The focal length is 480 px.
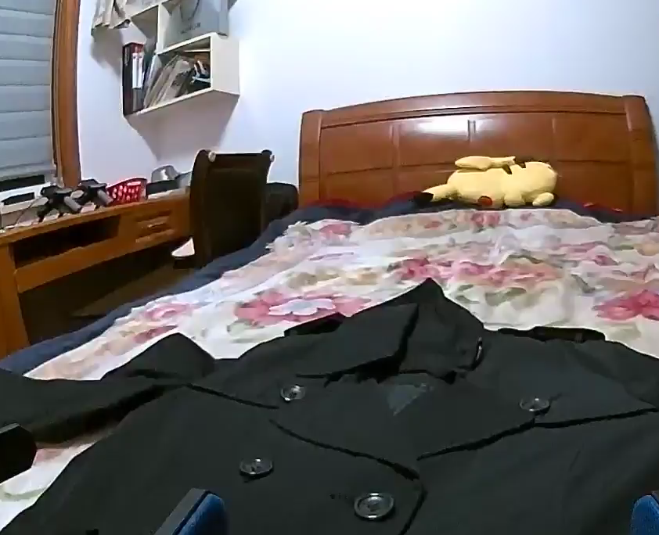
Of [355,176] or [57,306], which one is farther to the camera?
[355,176]

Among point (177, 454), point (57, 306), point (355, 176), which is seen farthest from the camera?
point (355, 176)

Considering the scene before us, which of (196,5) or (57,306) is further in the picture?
(196,5)

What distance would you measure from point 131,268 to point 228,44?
0.99 metres

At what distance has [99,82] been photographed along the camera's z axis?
6.268ft

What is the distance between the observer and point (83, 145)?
186.5cm

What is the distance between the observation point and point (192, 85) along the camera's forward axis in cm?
198.8

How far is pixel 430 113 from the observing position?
179.7cm

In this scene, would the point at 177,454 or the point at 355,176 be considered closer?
the point at 177,454

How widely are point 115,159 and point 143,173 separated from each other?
15.4cm

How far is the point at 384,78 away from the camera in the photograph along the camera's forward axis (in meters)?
1.85

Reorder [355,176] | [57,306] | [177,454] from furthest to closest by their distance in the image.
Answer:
[355,176] > [57,306] > [177,454]

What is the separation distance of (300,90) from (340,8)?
1.257 ft

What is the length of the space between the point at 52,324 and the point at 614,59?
2162mm

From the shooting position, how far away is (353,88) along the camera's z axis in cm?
188.2

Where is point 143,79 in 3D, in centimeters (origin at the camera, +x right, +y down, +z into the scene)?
(-85.4, -84.8, 199.4)

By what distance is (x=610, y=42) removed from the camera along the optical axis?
159.8 centimetres

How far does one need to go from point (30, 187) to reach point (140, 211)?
0.50 m

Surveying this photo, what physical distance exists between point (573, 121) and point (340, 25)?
993 millimetres

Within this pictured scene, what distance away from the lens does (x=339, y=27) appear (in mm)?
1870

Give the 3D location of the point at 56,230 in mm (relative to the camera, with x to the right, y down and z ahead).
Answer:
(-825, -143, 1328)

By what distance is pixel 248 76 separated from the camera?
197.9 cm

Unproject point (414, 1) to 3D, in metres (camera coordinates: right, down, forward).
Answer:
(0.276, -1.087, 1.787)
